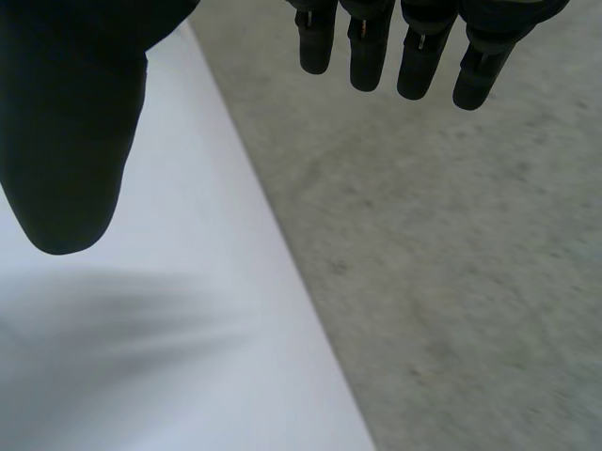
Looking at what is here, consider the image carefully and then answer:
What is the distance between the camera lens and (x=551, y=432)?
0.500 meters

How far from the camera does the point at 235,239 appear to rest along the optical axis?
50.1 centimetres

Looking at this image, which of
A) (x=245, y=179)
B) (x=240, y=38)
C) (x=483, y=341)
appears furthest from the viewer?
(x=240, y=38)

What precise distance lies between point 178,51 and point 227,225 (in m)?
0.407

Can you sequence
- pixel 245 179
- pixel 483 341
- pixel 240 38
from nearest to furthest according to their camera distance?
pixel 483 341 → pixel 245 179 → pixel 240 38

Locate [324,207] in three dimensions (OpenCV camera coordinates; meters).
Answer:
(0.049, -0.028, 0.677)

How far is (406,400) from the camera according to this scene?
1.881ft

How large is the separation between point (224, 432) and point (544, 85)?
648mm

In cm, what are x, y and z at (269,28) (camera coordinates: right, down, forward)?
(-6.1, -41.5, 78.9)

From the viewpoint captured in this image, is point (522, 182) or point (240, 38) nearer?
point (522, 182)

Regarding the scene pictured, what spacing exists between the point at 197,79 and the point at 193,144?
245 mm

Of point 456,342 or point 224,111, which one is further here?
point 224,111

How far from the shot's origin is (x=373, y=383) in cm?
59.6

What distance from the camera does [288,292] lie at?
22.74 inches

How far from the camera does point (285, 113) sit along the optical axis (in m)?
0.741

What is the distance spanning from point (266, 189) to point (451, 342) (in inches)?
16.57

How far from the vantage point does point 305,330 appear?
562 millimetres

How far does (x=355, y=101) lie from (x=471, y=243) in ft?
1.074

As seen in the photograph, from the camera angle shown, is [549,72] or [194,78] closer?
[549,72]

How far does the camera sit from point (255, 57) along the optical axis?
791 millimetres

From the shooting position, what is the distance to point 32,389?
19.3cm

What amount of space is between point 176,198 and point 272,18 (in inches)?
22.24

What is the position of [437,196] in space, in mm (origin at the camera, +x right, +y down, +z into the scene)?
(229, -42, 606)
